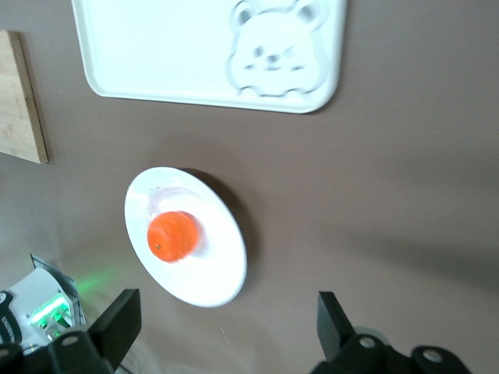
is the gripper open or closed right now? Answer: the gripper is open, with its two black fingers spread wide apart.
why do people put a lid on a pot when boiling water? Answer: a lid traps the heat so the water boils faster.
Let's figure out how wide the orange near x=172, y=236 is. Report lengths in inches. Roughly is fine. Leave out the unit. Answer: 3
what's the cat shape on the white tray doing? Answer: it's a bear shape, not a cat
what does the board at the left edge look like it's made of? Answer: light-coloured wood or bamboo
